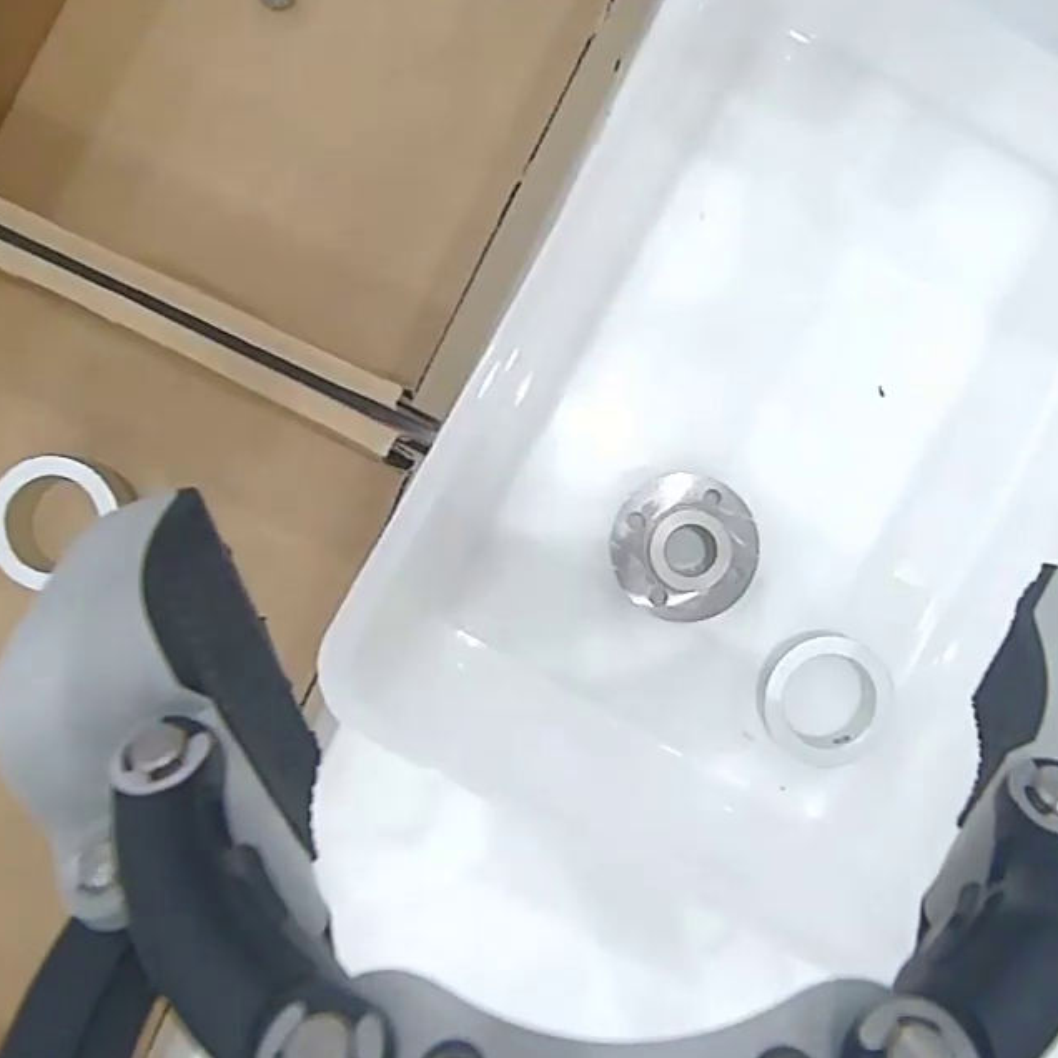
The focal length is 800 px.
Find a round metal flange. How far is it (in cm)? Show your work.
Pixel: (682, 549)
Edge pixels: (621, 511), (750, 585)
Apparent size = sqrt((750 - 621)**2 + (585 - 511)**2) = 149 px
Real size ~ 5.6 cm
Depth = focal length * real size / apparent size = 800 * 5.6 / 149 = 30.1 cm
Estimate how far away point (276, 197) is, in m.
0.30
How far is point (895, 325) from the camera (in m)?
0.31
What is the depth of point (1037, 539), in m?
0.32
